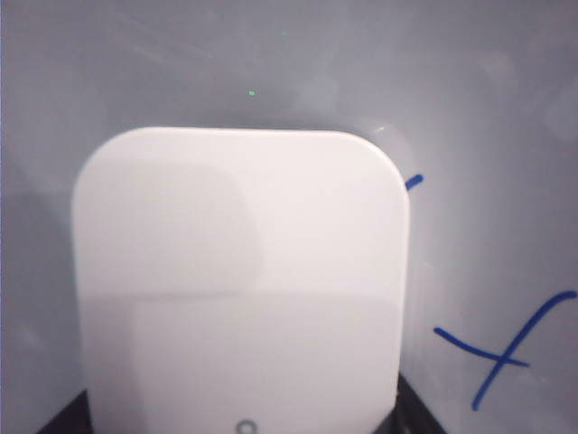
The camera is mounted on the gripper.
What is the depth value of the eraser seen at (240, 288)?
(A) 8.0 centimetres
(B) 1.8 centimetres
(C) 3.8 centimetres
A
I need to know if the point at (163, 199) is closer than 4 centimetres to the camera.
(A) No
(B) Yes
A
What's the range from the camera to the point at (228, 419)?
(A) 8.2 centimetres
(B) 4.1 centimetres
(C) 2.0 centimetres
A
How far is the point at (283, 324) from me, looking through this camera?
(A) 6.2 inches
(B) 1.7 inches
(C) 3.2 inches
C
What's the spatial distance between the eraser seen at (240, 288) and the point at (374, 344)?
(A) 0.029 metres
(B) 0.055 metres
A
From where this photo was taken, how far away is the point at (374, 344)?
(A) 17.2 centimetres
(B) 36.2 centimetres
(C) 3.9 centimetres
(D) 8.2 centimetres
D
